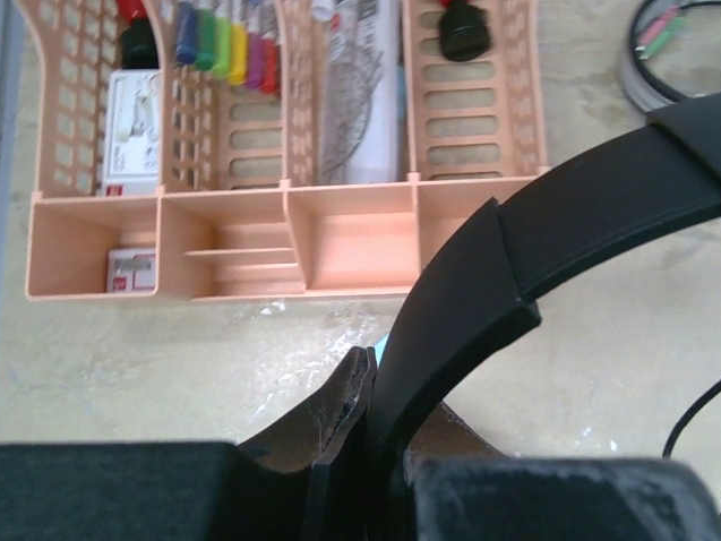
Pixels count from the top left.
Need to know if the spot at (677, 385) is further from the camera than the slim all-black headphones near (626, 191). yep
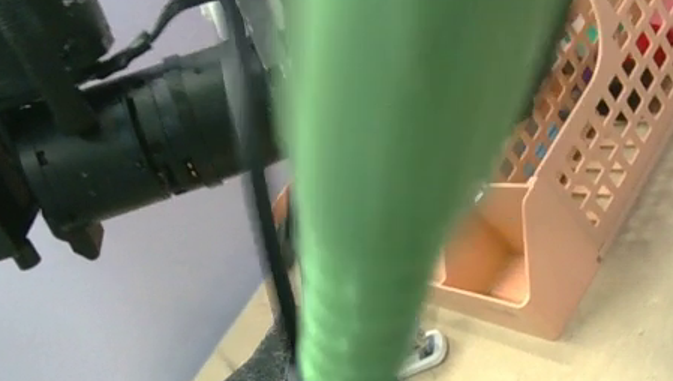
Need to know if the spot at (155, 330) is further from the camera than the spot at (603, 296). yep
